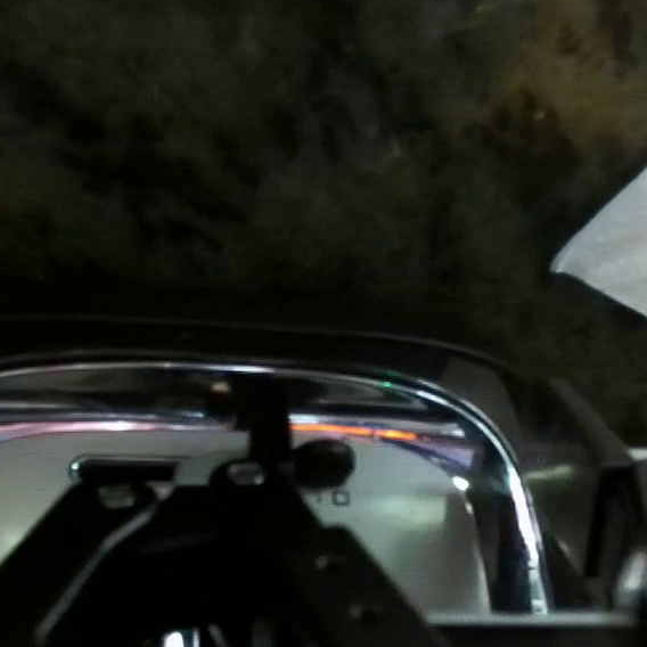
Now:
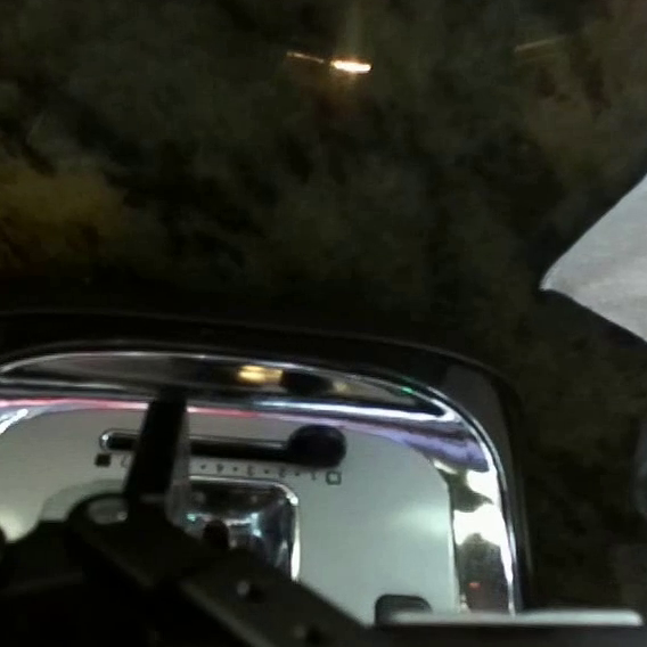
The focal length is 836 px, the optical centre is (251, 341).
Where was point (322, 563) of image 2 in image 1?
hidden
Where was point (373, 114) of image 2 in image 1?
[372, 78]
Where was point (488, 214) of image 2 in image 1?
[495, 191]
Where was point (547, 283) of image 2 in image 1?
[559, 265]
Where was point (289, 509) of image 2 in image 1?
hidden
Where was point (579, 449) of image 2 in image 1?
hidden
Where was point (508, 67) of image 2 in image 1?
[528, 22]
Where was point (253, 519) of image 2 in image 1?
hidden
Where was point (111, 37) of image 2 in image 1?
out of view
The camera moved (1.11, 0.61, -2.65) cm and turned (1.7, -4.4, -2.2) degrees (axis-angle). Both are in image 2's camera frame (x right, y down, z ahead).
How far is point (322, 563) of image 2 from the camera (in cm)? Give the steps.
In image 1: hidden, so can't triangulate
Depth ≈ 18.1 cm
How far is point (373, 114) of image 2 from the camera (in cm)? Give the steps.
In image 1: (372, 78)
Lens distortion: small
Without the rotation = (372, 78) rotated by (-1.7, 4.4, 2.2) degrees = (447, 107)
Disparity in x = 447 - 373 = 74 px
Pixels from centre = 447 - 251 = 196 px
Depth = (focal length · move right - pixels from centre · move ahead) / disparity = (836 · 1.11 - 196 · (-2.65)) / 74 = (927.96 - (-519.4)) / 74 = 1447.36 / 74 = 19.6 cm
